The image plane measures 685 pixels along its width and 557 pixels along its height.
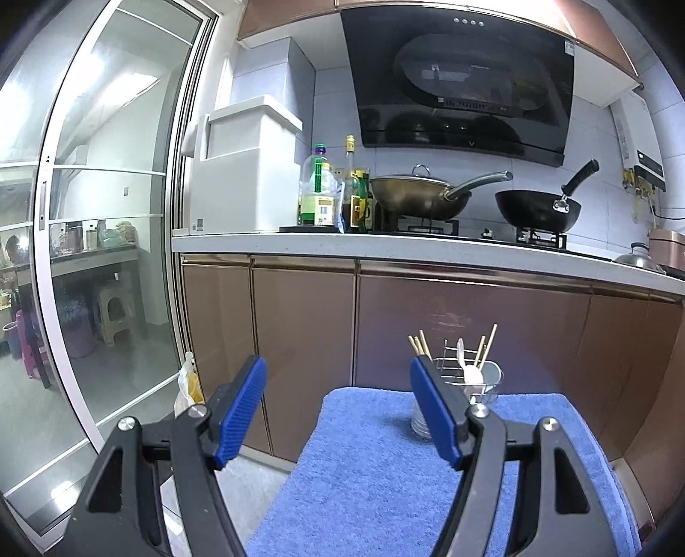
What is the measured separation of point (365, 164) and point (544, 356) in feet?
3.10

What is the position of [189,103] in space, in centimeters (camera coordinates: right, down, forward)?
(-59.6, -73.9, 72.6)

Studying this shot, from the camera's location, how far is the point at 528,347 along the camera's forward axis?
1.510ft

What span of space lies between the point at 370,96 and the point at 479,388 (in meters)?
0.96

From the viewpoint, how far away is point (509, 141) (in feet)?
2.48

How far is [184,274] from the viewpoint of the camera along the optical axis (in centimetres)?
67.4

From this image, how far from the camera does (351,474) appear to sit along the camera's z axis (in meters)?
0.33

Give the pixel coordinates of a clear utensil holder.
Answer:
[480,388]

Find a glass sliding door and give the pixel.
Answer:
[106, 257]

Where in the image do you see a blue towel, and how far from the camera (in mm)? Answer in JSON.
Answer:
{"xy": [372, 466], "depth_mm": 347}

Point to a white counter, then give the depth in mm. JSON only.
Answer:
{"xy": [385, 248], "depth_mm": 500}

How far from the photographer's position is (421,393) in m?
0.10

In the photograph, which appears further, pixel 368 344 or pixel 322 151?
pixel 322 151

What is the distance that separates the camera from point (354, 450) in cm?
38.2

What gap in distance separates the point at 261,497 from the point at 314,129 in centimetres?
146.1

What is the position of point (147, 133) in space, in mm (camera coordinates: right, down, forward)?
(-700, -566, 639)

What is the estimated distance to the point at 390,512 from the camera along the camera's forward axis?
0.838ft

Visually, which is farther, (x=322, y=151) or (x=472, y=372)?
(x=322, y=151)

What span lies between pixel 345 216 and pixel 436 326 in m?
0.48

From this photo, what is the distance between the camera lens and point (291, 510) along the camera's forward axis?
0.844 ft

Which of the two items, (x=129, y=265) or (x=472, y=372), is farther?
(x=129, y=265)
